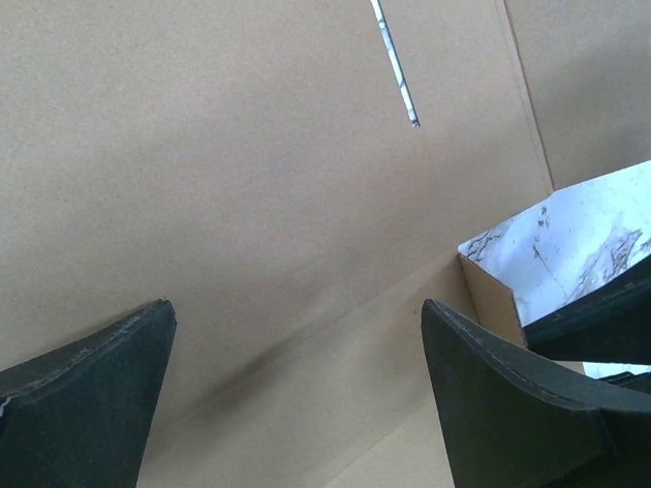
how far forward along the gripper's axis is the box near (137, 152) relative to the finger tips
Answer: ~39 millimeters
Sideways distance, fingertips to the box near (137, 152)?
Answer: left by 52 millimeters
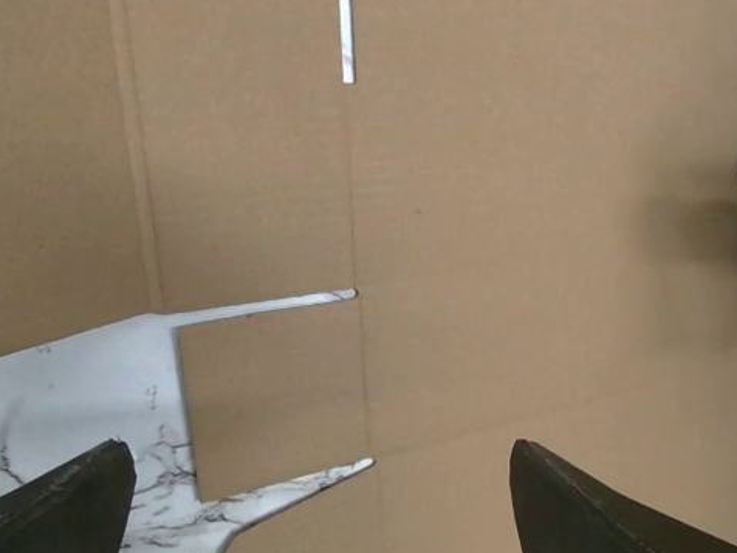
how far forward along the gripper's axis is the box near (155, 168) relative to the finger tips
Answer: ~73 millimeters
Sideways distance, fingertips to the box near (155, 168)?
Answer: left by 44 millimeters
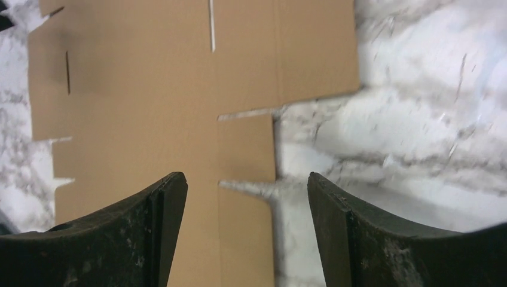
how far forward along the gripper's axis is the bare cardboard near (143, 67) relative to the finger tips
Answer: ~168 millimeters
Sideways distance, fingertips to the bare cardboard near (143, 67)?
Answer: left by 118 millimeters
